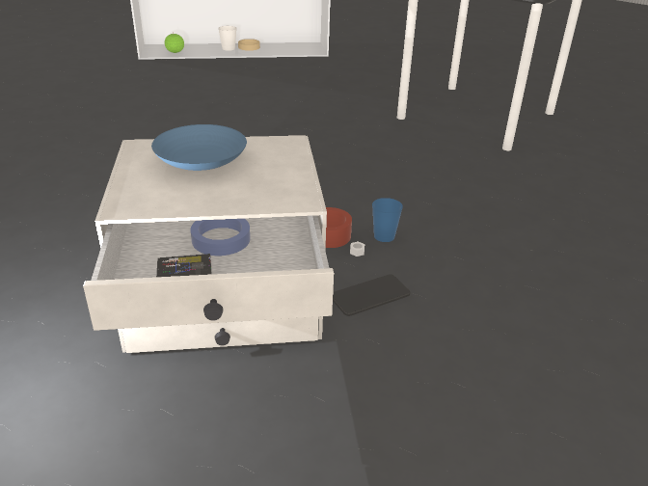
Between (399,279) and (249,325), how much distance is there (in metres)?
0.378

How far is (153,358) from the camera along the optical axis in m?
1.108

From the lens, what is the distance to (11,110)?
80.29 inches

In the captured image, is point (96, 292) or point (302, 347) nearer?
point (96, 292)

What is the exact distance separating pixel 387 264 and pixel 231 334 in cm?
41.9

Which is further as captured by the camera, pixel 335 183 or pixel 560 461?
pixel 335 183

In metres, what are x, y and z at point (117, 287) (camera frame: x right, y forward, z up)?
(-0.286, 0.849, -0.062)

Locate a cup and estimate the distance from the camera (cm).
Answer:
(386, 220), 140.3 cm

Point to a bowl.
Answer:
(199,147)

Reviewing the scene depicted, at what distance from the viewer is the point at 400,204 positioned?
1425 mm

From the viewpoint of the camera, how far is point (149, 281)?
853mm

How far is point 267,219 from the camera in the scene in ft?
3.770

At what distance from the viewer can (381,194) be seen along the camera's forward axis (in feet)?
5.373

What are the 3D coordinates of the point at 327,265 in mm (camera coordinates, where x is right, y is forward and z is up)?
(5, 921, -34)

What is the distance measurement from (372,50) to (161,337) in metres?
1.988

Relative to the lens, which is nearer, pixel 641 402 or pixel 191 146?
pixel 641 402

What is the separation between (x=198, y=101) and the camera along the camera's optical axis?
2.153 meters

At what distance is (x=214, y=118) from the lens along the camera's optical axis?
203.6cm

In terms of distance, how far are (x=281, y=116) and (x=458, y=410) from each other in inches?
51.55
